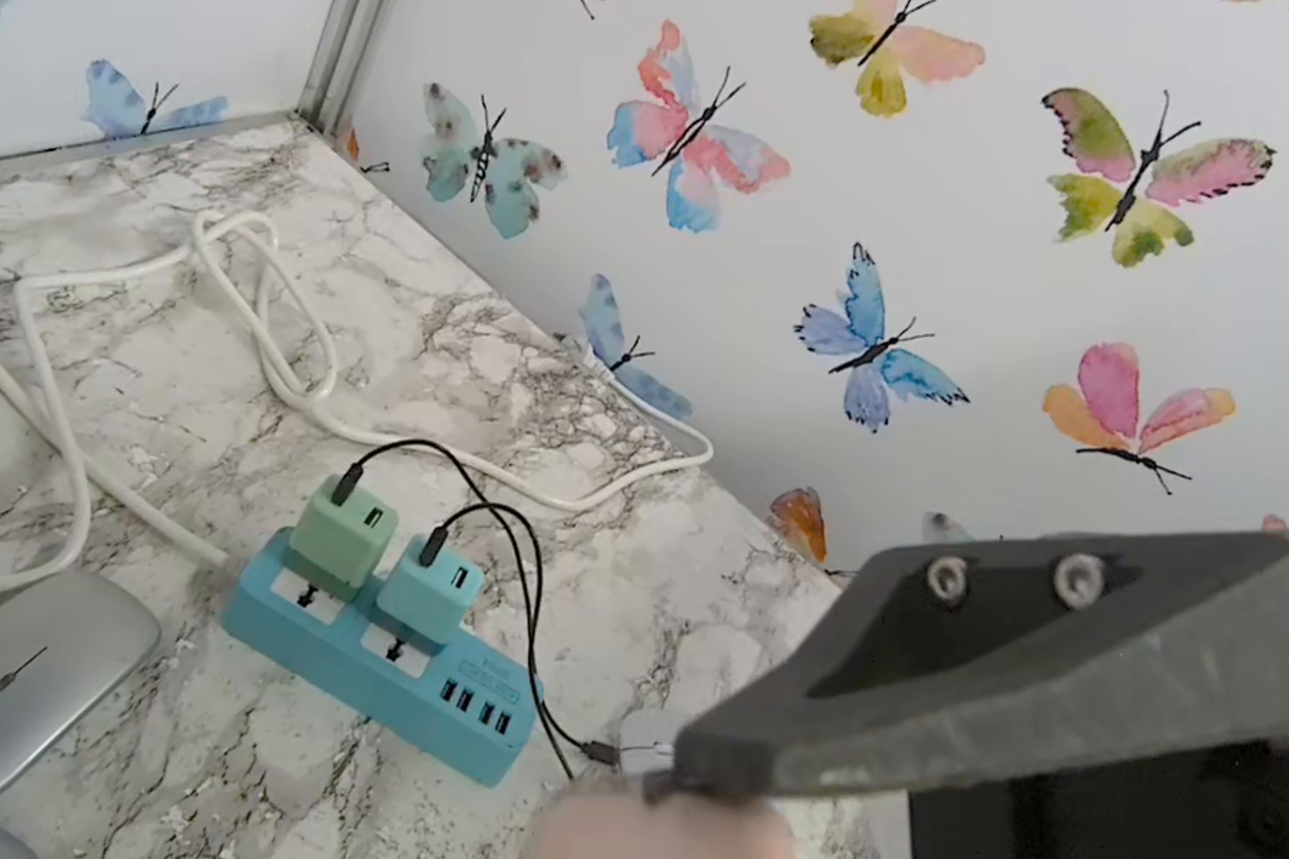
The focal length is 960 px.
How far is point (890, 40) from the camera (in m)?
0.698
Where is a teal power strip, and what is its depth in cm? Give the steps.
Position in the image: (447, 695)
Endpoints: (246, 569), (527, 739)
Apparent size = √((527 - 246)² + (739 - 569)²) = 328 px
Real size ≈ 15.8 cm
Distance = focal length · real size / apparent size = 960 · 15.8 / 328 = 46.2 cm
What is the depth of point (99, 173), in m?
0.652
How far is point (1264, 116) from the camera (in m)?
0.621
